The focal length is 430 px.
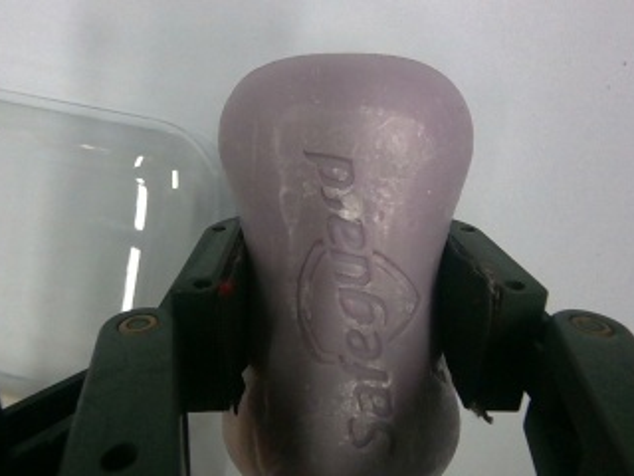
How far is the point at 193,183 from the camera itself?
14.0 centimetres

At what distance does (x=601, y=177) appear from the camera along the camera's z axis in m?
0.136

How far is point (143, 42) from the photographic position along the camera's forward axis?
0.445ft

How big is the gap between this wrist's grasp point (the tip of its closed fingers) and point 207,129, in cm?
6.3

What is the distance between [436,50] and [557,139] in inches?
1.83

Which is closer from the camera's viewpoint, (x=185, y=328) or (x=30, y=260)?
(x=185, y=328)

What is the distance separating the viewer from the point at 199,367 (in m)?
0.074

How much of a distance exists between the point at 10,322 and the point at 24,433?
0.107 meters

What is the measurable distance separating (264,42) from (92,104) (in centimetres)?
6.0

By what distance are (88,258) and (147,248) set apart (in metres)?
0.021

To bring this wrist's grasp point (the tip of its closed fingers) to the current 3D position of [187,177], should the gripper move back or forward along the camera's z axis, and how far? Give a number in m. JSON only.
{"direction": "forward", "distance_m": 0.026}

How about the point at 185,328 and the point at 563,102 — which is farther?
the point at 563,102

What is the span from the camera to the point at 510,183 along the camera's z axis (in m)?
0.137

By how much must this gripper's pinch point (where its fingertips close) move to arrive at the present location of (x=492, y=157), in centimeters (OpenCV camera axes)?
(5.0, -3.3, 2.3)

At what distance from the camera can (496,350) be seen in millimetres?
74

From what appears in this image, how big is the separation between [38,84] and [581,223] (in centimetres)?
18.1

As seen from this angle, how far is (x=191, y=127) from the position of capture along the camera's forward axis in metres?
0.138

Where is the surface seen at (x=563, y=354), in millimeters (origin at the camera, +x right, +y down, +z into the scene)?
(37, 17, 65)

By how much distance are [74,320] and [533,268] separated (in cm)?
15.5

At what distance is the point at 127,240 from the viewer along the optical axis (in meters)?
0.142

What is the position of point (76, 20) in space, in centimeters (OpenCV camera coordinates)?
(-7.8, -7.1, 13.6)

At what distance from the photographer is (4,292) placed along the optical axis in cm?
14.5

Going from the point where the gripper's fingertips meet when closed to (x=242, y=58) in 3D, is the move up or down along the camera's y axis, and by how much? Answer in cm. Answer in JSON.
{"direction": "up", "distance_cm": 6.5}

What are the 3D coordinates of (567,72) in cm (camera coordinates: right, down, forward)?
(7.6, -5.0, 13.3)

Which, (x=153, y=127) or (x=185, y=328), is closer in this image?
(x=185, y=328)
